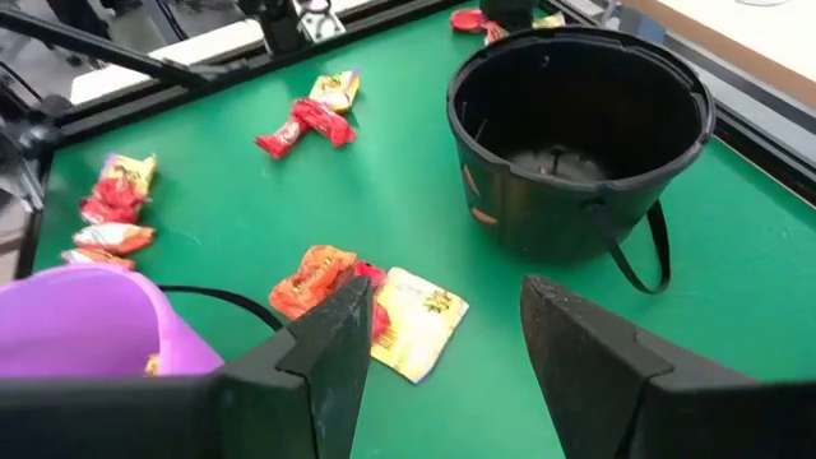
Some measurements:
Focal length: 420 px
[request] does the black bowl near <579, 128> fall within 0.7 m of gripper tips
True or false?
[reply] True
